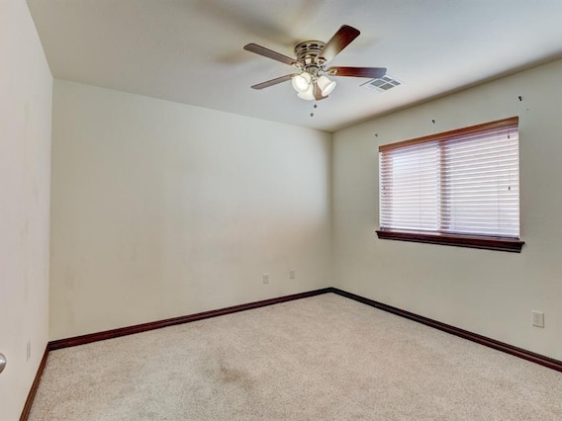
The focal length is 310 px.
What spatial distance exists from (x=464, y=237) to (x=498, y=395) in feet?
4.56

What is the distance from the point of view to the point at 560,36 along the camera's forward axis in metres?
1.98

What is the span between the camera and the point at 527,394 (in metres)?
1.96

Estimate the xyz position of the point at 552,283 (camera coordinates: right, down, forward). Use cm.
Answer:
(213, 57, 233)

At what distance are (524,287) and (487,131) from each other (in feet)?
4.56

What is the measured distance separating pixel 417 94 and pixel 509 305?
2126mm

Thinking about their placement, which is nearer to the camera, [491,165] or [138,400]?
[138,400]

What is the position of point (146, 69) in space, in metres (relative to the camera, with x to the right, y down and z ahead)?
(-1.10, -1.16, 2.58)

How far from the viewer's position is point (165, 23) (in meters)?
1.95

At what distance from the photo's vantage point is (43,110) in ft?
7.76

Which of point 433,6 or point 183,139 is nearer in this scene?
point 433,6

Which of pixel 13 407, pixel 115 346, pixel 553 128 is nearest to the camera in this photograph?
pixel 13 407

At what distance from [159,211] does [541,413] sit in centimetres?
340

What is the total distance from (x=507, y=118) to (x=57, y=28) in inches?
136

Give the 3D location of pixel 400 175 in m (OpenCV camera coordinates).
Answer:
(1.43, -0.42, 3.62)

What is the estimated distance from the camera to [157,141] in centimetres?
323

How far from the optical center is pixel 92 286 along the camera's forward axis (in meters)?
2.92

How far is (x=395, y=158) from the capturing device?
3.68m

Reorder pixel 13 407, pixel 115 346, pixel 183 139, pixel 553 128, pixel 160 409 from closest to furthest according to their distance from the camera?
pixel 13 407, pixel 160 409, pixel 553 128, pixel 115 346, pixel 183 139

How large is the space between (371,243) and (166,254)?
2456mm

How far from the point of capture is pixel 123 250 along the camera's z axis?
3072 mm

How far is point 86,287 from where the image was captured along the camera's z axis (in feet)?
9.49

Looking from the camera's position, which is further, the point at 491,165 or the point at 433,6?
the point at 491,165
